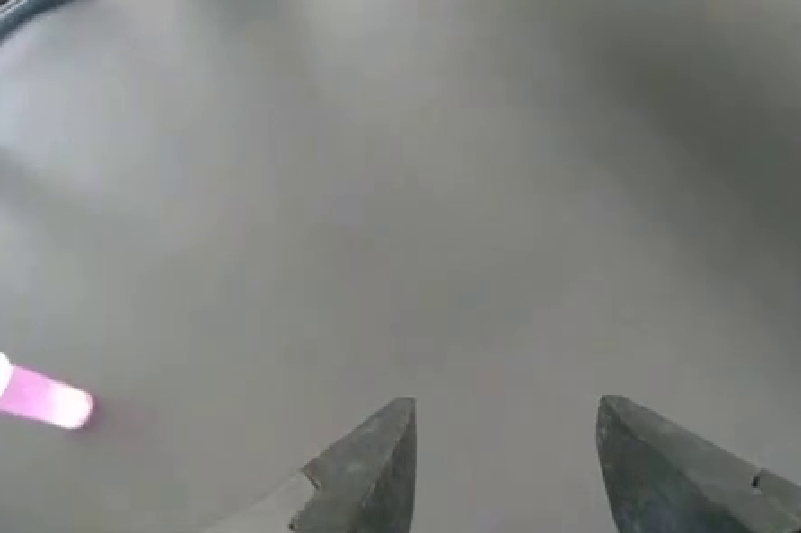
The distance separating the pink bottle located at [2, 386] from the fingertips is 29.6 cm.
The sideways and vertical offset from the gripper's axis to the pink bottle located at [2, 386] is 23.5 cm left and 7.7 cm down.
